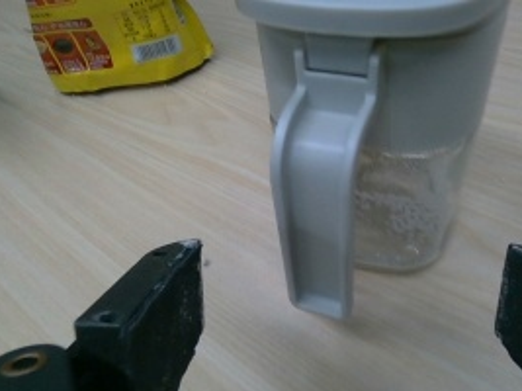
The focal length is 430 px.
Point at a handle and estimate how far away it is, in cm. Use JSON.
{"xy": [331, 104], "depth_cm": 11.6}
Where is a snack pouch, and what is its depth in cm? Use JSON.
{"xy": [112, 43], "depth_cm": 27.4}
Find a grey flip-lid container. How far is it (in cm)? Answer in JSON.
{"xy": [436, 20], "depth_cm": 9.9}
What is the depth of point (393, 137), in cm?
12.8
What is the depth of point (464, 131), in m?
0.134
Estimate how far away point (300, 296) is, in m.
0.147
